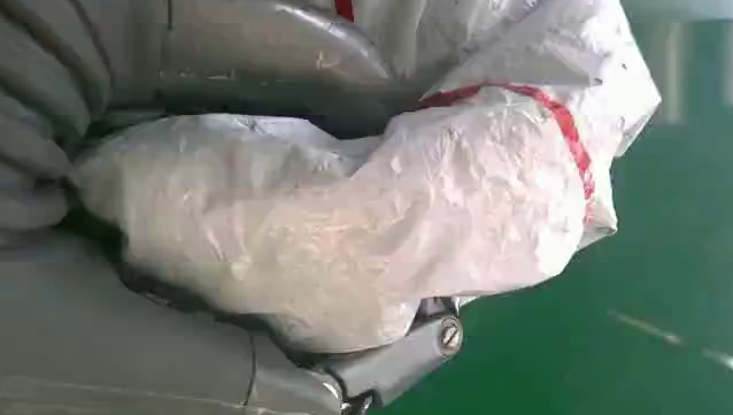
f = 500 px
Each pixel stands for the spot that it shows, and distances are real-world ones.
(1) I want to know how far point 693,177 is from point 697,136.
Solution: ~2.4 centimeters
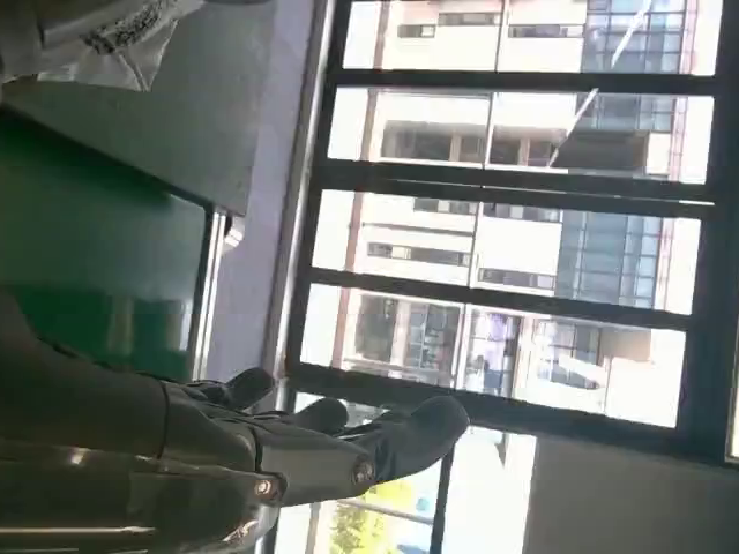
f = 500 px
(2) I want to know how far point 413,531 is from point 631,91.
Solution: ~231.7 centimeters
